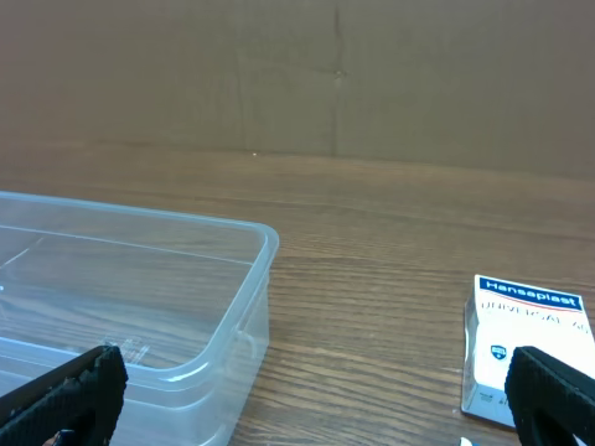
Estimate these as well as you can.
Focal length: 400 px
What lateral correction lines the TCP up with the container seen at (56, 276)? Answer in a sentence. The sideways correction needed to align the end effector with the container is 23.1 centimetres to the left.
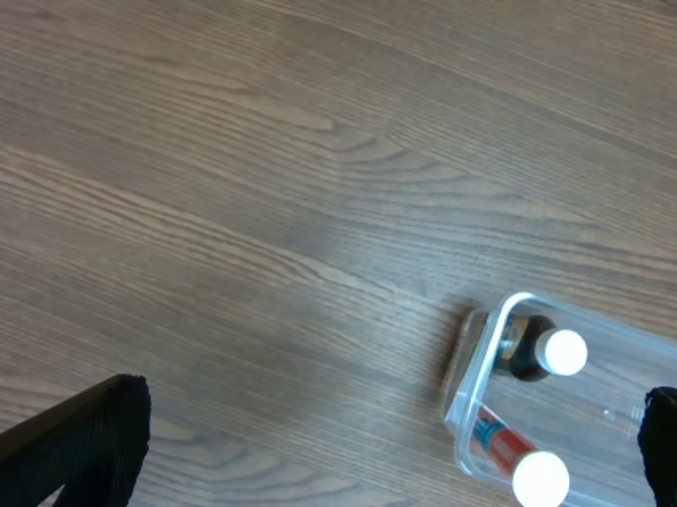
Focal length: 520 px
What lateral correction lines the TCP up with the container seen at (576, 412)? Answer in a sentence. The sideways correction needed to align the end effector with the container is 16.3 centimetres to the right.
